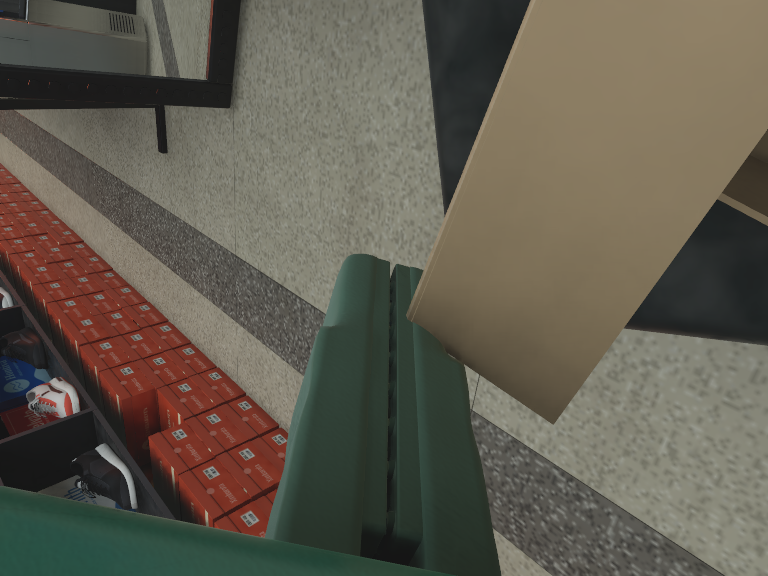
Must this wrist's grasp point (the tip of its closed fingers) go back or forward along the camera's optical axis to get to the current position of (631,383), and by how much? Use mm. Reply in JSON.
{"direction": "forward", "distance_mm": 717}

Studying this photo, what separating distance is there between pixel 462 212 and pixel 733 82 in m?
0.041

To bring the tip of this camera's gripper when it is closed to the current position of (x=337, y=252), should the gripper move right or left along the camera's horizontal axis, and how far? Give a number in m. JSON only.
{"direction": "left", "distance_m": 0.116}

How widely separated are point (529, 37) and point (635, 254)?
34 mm

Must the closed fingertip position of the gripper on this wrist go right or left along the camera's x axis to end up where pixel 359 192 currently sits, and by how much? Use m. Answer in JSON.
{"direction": "left", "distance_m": 0.055}

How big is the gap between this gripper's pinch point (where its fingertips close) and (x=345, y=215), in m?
1.148

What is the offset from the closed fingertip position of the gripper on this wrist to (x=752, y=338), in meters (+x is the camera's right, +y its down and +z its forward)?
(0.238, 0.039, 0.197)

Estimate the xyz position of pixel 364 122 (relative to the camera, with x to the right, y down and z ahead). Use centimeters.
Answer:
(-4.2, -35.9, 115.8)

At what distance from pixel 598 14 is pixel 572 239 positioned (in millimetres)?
31

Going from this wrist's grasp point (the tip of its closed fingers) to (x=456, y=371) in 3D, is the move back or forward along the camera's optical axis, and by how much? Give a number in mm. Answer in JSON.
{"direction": "back", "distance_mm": 51}

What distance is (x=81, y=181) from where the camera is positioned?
2708 mm

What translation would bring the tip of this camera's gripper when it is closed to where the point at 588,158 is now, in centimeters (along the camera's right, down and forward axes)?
(3.0, -1.1, -7.0)

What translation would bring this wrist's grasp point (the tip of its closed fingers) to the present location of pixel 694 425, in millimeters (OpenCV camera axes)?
(470, 215, 661)

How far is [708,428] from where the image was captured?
31.23 inches

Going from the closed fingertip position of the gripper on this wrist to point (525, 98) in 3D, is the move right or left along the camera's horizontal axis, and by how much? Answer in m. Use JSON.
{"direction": "right", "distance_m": 0.021}

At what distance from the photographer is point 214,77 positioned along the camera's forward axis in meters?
1.440

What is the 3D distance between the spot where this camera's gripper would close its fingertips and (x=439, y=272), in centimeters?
5.0

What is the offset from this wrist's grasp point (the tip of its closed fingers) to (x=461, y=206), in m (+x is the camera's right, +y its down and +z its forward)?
(0.014, -0.007, -0.056)

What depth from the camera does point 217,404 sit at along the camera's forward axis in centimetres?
183.3

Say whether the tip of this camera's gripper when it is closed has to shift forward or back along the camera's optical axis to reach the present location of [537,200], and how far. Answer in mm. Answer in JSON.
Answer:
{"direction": "back", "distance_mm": 64}
